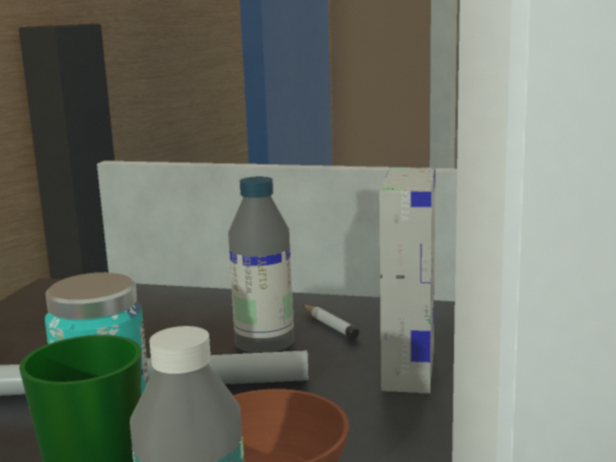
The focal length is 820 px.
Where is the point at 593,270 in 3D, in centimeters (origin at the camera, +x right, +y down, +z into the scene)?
(10.8, 1.5, 30.6)

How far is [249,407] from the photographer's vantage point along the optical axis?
58.9 centimetres

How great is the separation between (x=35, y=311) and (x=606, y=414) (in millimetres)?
689

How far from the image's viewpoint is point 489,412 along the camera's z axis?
352 millimetres

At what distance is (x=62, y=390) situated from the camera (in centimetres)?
45.7

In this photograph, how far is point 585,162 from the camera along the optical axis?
0.967 ft

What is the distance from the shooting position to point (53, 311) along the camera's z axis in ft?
1.84

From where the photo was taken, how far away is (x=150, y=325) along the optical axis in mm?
825

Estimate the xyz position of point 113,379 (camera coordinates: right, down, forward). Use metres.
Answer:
(-0.110, 0.084, 0.466)

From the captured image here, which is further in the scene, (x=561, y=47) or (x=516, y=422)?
(x=516, y=422)

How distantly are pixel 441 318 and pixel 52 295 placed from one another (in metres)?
0.40

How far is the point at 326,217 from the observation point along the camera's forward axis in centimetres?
106.3

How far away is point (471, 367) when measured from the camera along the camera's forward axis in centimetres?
41.1

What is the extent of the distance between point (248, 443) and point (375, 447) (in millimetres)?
91

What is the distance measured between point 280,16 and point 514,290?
8.003 ft

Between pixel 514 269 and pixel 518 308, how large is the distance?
0.049 ft

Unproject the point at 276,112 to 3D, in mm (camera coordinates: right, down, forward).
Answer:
(-101, -383, 2639)

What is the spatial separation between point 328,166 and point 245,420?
52.4cm

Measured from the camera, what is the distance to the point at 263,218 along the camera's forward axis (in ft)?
2.38
